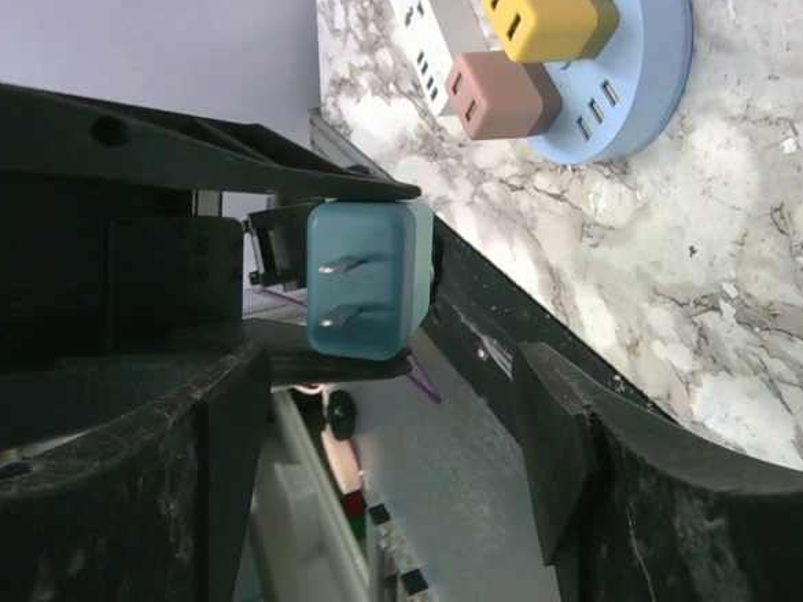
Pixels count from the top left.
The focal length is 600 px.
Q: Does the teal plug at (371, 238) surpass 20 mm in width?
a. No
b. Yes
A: b.
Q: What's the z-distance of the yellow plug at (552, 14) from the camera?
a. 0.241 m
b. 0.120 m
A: a.
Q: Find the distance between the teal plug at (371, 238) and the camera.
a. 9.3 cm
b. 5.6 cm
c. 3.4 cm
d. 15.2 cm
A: d.
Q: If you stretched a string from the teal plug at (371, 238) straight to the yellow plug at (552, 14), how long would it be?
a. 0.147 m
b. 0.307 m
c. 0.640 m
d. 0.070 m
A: a.
